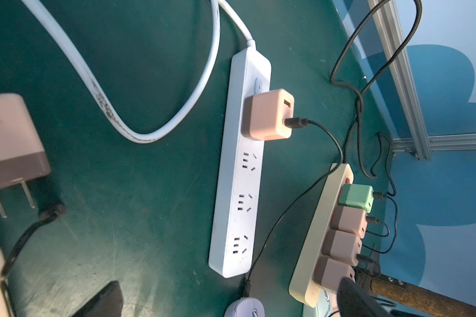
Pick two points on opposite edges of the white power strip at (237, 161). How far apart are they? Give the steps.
Real size ≈ 4.6 cm
Edge pixels: (220, 160), (261, 164)
Size in the image = sqrt((261 - 220)^2 + (164 - 160)^2) = 41 px
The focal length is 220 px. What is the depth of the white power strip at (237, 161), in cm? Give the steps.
Distance = focal length * real size / size in the image = 220 * 4.6 / 41 = 24.7 cm
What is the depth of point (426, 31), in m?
0.433
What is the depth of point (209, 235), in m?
0.234
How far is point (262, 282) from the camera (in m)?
0.297
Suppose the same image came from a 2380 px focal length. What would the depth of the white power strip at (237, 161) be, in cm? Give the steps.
Distance = focal length * real size / size in the image = 2380 * 4.6 / 41 = 267.0 cm
